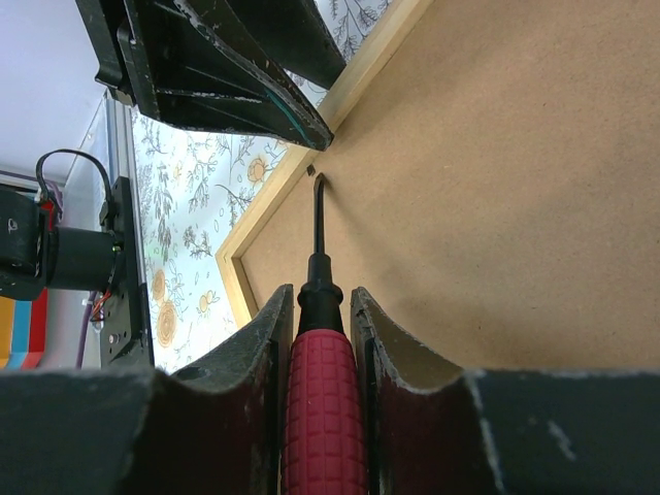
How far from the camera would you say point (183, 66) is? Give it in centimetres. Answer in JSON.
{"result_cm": 17.0}
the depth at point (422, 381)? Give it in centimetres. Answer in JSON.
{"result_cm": 6.9}
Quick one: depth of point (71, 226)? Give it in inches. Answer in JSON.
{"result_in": 24.4}
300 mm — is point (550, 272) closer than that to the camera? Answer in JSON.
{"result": true}
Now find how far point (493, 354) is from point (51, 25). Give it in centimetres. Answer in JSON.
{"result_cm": 63.0}
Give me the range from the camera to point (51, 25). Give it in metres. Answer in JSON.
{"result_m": 0.502}
